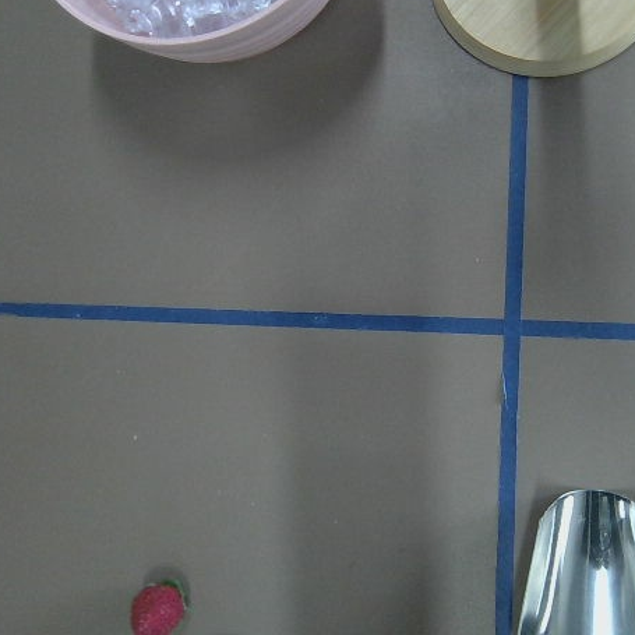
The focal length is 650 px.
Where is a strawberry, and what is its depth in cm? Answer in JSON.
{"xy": [158, 606], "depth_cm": 38.7}
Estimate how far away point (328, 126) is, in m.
0.421
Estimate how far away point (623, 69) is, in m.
0.397
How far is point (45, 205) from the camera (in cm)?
44.4
